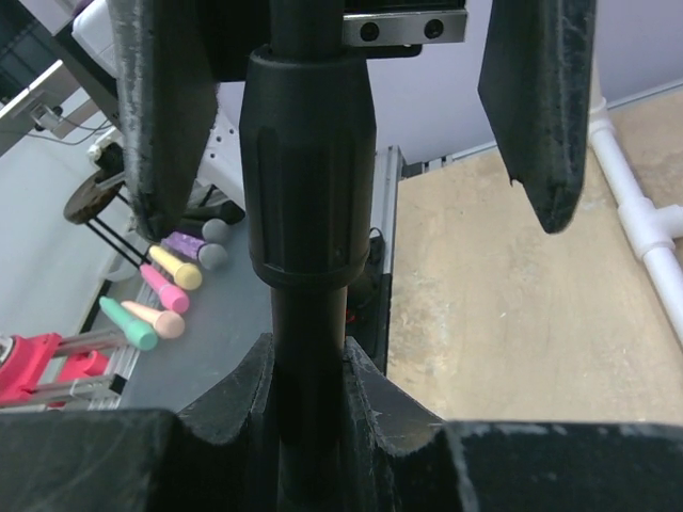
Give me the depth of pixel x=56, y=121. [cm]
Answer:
Somewhere near 109.1 centimetres.
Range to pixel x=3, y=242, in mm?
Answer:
It's 2379 millimetres away.
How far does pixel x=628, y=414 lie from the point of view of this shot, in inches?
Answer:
Somewhere near 16.7 inches.
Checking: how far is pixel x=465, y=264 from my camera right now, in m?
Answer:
Close to 0.613 metres.
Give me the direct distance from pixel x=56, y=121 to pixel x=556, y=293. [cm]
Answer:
Around 115.4 centimetres.
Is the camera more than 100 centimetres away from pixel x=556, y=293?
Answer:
no
